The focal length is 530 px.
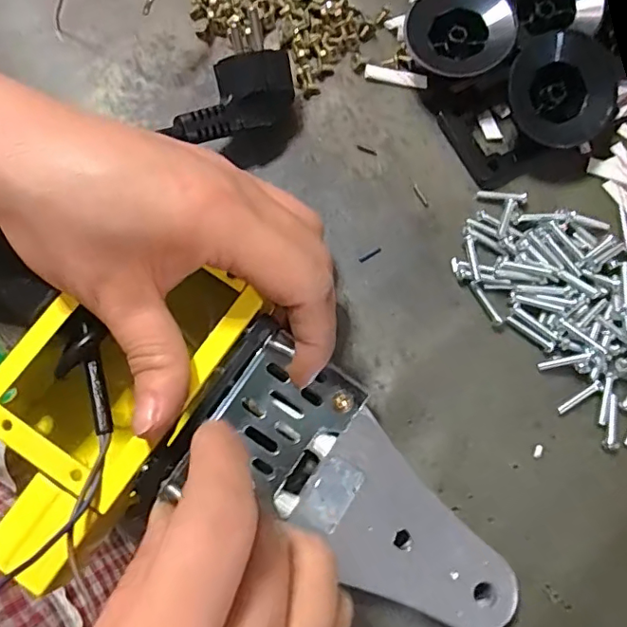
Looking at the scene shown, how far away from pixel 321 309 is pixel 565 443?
0.407ft

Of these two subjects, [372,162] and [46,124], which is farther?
[372,162]

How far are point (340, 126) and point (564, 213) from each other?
11.1 cm

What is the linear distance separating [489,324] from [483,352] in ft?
0.042

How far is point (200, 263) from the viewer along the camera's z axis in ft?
0.549

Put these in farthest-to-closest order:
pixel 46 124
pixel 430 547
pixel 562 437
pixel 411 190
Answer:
pixel 411 190 > pixel 562 437 > pixel 430 547 > pixel 46 124

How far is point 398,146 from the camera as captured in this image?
254 millimetres

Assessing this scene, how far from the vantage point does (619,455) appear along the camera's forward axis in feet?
0.718

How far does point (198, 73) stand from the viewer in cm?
25.9

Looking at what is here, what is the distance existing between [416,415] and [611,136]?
0.167 metres

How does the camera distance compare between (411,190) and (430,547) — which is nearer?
(430,547)

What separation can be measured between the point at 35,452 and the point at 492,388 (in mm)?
179

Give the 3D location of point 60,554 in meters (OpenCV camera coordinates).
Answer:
(-0.083, 0.079, 0.169)

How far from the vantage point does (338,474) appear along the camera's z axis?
0.198m

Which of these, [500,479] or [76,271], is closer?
[76,271]

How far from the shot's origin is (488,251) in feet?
0.784

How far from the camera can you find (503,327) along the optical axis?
0.232 m

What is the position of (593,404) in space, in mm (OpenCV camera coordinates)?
(118, 38, 223)

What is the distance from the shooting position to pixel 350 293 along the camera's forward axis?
0.770 feet

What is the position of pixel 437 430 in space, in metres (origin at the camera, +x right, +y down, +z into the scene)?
(0.052, 0.049, 0.221)

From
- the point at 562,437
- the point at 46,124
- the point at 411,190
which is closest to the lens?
the point at 46,124

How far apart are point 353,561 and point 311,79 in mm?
216

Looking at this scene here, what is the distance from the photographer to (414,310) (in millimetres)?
234
